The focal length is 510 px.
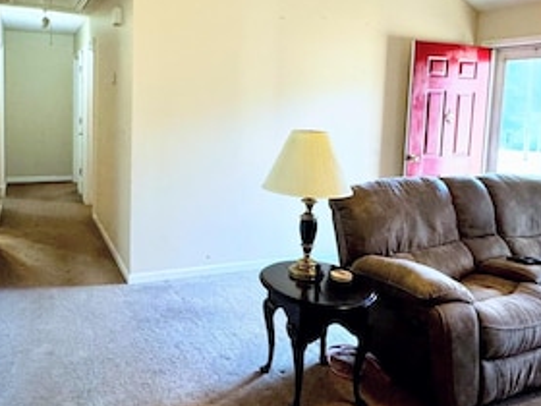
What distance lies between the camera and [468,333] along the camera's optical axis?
2.42m

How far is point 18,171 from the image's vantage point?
7716mm

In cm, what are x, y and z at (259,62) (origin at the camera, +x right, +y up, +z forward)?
(-10, 115, 410)

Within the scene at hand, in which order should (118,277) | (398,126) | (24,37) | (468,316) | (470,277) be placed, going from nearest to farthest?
(468,316)
(470,277)
(118,277)
(398,126)
(24,37)

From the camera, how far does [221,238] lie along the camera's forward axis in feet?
13.8

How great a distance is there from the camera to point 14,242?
4.76 m

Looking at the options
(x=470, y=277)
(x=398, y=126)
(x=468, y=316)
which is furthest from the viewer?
(x=398, y=126)

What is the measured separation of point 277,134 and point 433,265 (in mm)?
1795

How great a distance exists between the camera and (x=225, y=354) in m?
2.97

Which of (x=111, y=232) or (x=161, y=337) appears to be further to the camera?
(x=111, y=232)

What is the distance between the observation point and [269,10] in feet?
13.3

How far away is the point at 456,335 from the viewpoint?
2.39 metres

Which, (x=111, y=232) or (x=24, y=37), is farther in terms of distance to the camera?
(x=24, y=37)

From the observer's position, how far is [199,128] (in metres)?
3.94

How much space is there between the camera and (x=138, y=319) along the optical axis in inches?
131

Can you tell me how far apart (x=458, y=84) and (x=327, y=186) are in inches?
126

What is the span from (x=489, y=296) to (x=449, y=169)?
99.5 inches

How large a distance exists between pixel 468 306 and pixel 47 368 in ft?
6.93

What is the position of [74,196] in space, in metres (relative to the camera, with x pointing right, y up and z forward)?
(-2.69, 0.11, 6.89)

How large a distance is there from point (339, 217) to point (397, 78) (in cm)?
240

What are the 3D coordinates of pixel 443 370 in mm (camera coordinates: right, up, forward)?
(756, -726, 2417)

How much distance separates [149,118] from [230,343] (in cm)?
170

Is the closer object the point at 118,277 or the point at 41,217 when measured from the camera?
the point at 118,277
